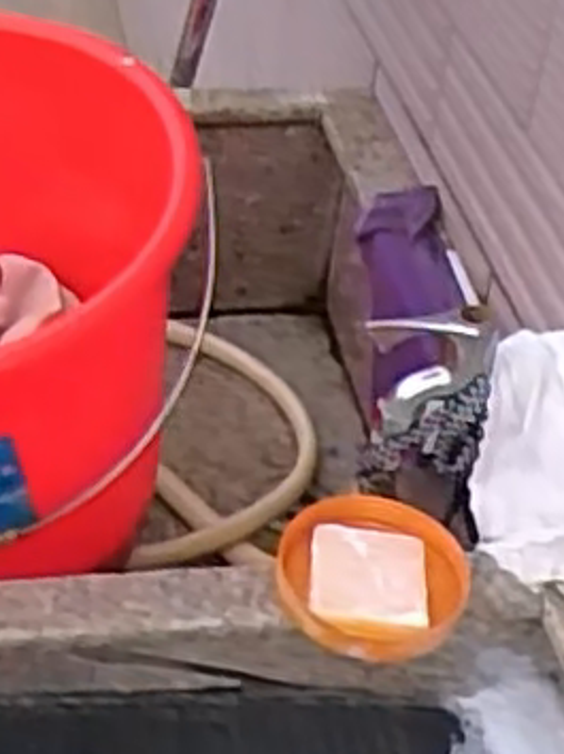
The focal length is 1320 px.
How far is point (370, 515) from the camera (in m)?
0.671
